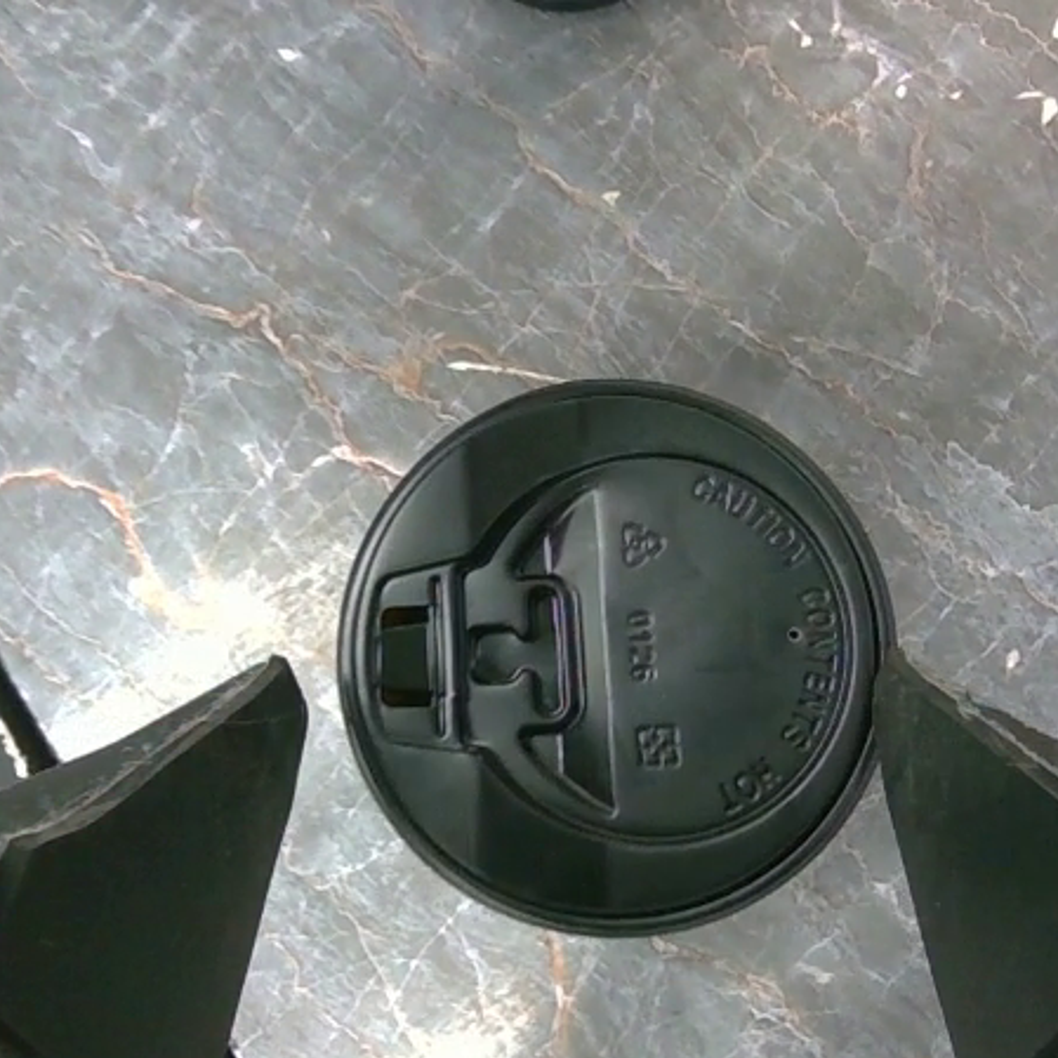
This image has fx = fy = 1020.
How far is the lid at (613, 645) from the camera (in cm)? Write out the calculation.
Physical span ≈ 8.5 cm
Edges: (570, 930), (653, 384)
Span in the image = √((653 - 570)² + (930 - 384)²) = 552 px
Distance from the camera = focal length × physical span / span in the image = 1020 × 8.5 / 552 = 15.7 cm
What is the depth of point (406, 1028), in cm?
26.0
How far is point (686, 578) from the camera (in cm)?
15.7
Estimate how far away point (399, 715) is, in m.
0.154
